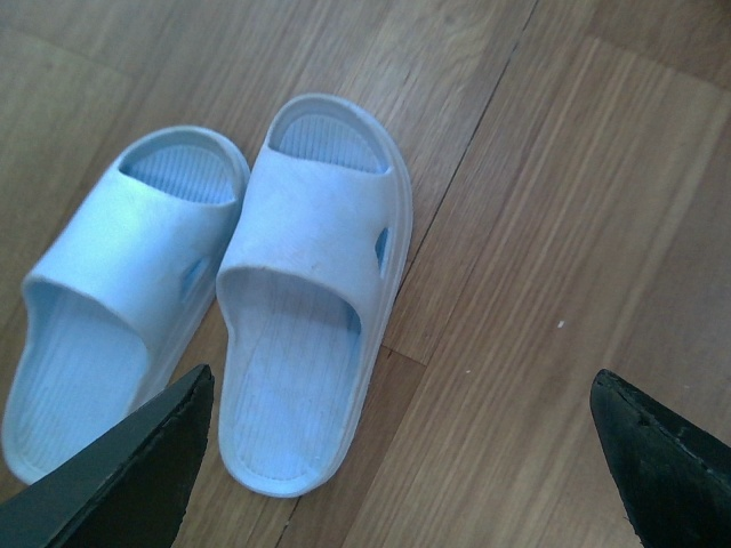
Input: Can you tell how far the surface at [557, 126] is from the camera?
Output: About 11.1 inches.
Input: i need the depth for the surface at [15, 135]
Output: About 12.1 inches.
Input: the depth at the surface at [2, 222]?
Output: About 11.9 inches.
